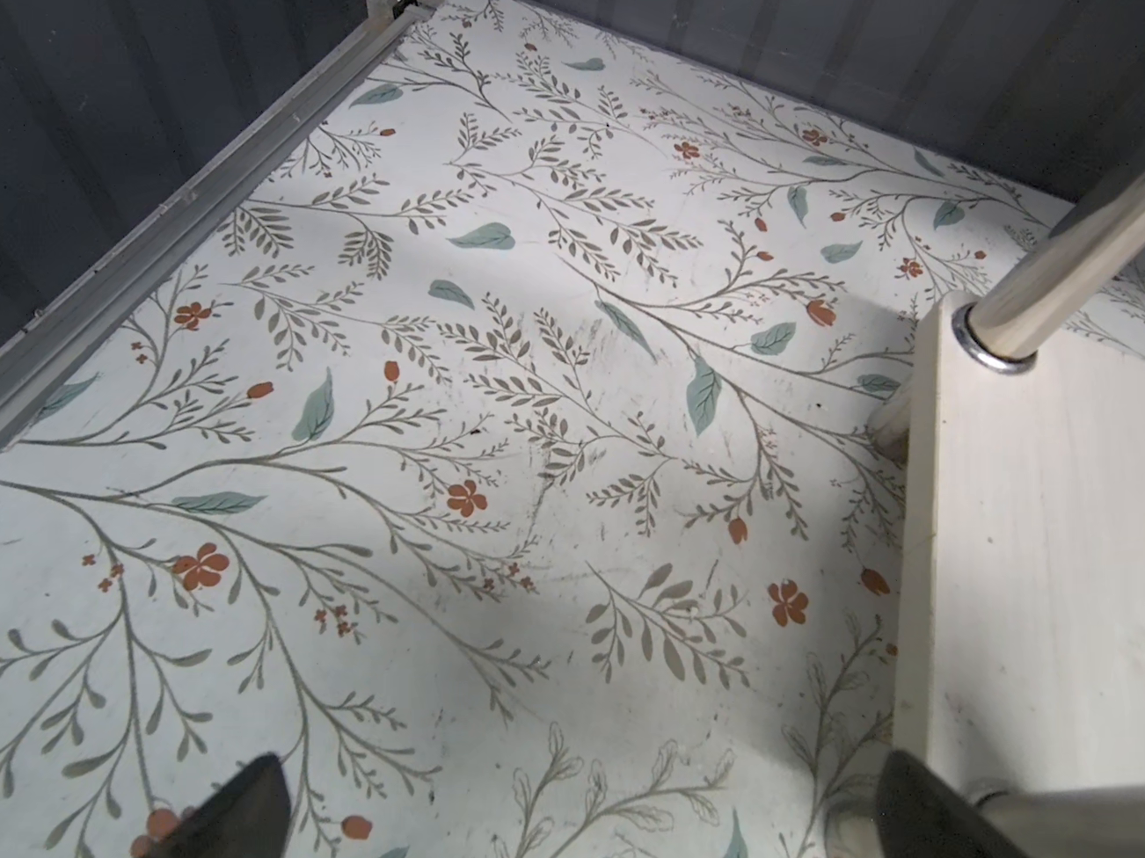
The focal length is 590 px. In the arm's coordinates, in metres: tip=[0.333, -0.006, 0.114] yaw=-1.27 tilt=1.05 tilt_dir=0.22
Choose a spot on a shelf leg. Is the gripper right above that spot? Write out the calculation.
Shelf leg: at (1124, 223)
Where the gripper would land: (530, 825)
Gap right in the image ≈ 0.154 m
Gap up in the image ≈ 0.131 m
Image right, in the arm's axes = (cos(yaw), sin(yaw)) = (cos(-1.27), sin(-1.27)) = (0.296, -0.955)
Image up, in the arm's axes = (-sin(yaw), cos(yaw)) = (0.955, 0.296)
Move = gap right * image right + gap up * image up = 0.154 * (0.296, -0.955) + 0.131 * (0.955, 0.296) = (0.171, -0.108) m
New position = tip + move = (0.333, -0.006) + (0.171, -0.108) = (0.504, -0.114) m
Length of the move = sqrt(0.171^2 + (-0.108)^2) = 0.202 m
Lined up (within 0.02 m)? 0.202 >= 0.02, so no
